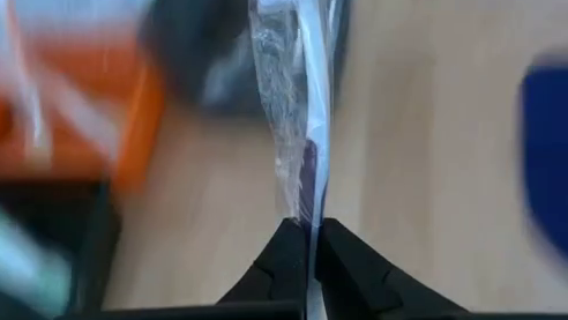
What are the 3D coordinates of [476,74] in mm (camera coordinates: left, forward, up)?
(-146, 286, 65)

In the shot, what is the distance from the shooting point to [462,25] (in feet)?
1.018

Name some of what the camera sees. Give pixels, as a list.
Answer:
- wrapped toothbrush (296, 83)

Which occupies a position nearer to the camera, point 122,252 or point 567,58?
point 122,252

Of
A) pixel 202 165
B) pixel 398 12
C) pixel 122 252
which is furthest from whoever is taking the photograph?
pixel 398 12

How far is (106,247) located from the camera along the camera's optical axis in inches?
9.10

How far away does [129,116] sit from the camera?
24.6cm

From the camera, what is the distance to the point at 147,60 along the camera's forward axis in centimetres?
26.4

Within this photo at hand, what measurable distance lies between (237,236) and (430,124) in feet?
0.514

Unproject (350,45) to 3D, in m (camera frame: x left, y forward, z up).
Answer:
(-0.055, 0.311, 0.094)

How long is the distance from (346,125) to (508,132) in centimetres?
11.1

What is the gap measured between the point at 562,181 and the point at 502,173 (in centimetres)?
3.5

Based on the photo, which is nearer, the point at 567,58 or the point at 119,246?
the point at 119,246

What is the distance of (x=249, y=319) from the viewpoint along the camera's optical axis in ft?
0.116

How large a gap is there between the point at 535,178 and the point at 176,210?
0.238m

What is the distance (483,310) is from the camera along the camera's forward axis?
20.9 cm

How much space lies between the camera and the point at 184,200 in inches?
10.11

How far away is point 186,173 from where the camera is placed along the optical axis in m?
0.267
